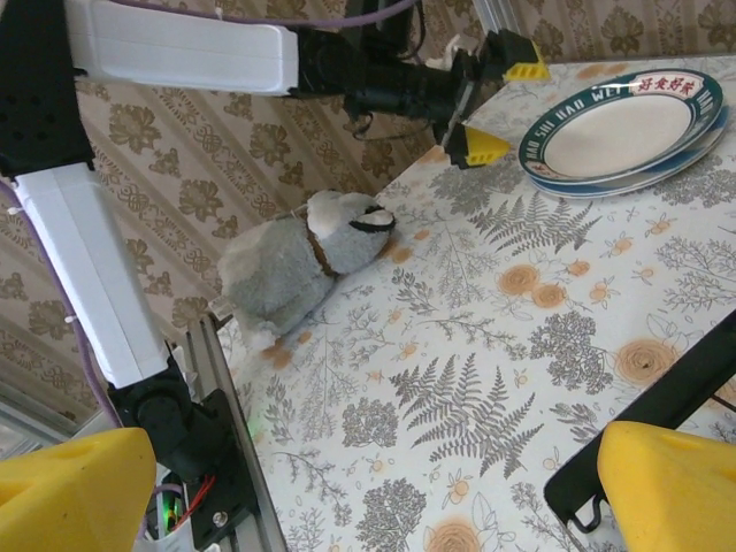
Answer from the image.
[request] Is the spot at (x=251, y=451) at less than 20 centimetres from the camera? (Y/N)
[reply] N
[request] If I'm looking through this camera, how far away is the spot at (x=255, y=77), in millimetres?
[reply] The distance between the lens and the spot at (x=255, y=77) is 394 millimetres.
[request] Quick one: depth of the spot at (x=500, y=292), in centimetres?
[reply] The camera sees the spot at (x=500, y=292) at a depth of 45.2 centimetres.
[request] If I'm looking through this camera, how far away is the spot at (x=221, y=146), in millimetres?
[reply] The z-distance from the camera to the spot at (x=221, y=146) is 691 millimetres.
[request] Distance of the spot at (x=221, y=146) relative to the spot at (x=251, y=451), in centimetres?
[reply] The distance of the spot at (x=251, y=451) from the spot at (x=221, y=146) is about 45.3 centimetres.
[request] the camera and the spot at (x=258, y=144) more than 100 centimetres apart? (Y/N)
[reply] N
